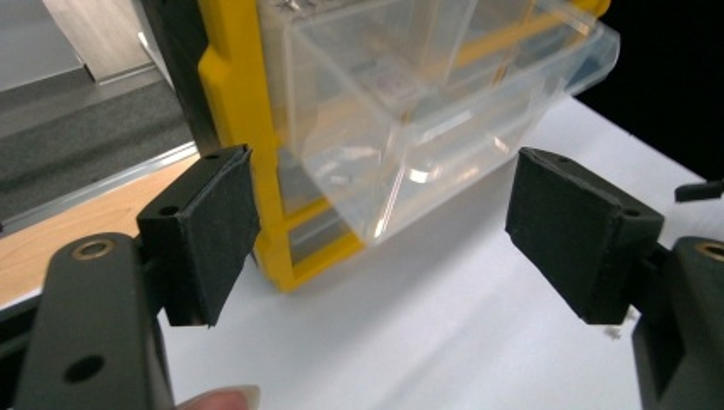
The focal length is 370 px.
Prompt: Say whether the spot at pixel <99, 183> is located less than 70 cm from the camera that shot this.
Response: no

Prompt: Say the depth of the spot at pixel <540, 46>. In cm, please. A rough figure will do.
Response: 18 cm

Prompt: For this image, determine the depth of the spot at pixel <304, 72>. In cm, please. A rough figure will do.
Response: 14 cm

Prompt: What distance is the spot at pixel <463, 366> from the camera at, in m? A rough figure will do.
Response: 0.35 m

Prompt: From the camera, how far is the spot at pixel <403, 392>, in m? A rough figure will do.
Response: 0.33 m

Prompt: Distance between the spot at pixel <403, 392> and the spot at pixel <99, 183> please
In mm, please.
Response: 1369 mm

